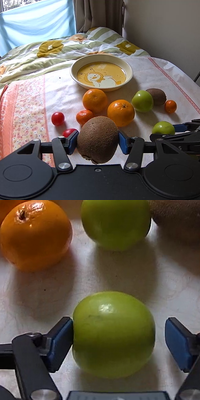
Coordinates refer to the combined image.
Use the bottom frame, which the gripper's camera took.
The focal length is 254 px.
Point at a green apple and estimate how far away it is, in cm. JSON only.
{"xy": [114, 334], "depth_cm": 11.5}
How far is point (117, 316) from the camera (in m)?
0.119
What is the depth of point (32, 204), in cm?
19.5
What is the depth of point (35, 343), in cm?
9.5
